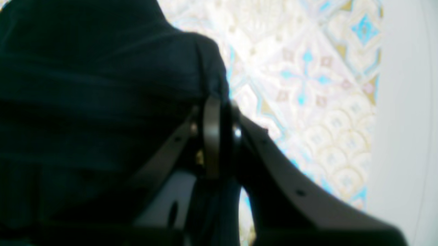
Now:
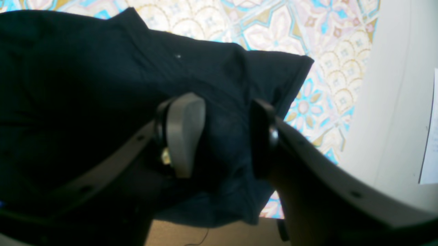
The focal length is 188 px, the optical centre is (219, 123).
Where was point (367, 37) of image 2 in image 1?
[366, 100]
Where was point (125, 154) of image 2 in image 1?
on the gripper
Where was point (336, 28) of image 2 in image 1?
[318, 97]
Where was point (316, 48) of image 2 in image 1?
[296, 123]
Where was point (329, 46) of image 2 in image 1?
[313, 118]
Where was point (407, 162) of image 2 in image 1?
out of view
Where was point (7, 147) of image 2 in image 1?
out of view
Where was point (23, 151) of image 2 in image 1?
out of view
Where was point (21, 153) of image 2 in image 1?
out of view
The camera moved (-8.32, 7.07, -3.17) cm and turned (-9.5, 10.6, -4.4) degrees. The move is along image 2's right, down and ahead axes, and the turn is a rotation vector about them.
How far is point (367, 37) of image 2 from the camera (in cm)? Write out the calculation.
Match in image 1: (366, 100)
Lens distortion: small
Corrected for the turn = (366, 100) rotated by (9.5, -10.6, 4.4) degrees = (322, 81)
Shift in x = 322 - 367 = -45 px
Pixels from centre = 322 - 219 = 103 px
Depth = (focal length * move right - pixels from centre * move ahead) / shift = (188 * (-8.32) - 103 * (-3.17)) / (-45) = (-1564.16 - (-326.51)) / (-45) = -1237.65 / (-45) = 27.5 cm
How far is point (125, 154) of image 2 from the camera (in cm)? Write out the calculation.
Match in image 1: it moves with the camera, so can't triangulate
Depth: about 7.5 cm
